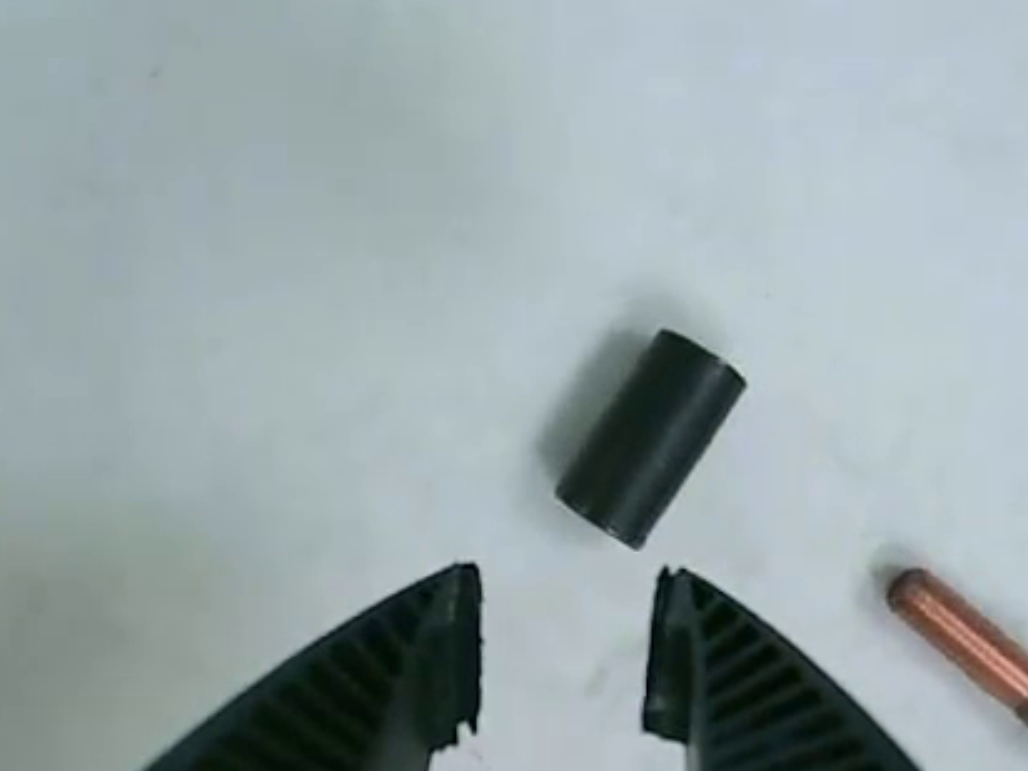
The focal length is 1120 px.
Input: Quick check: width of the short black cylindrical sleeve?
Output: 0.7 inches.
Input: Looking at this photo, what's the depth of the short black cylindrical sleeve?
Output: 7.4 inches.
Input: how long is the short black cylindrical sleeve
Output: 1.4 inches.
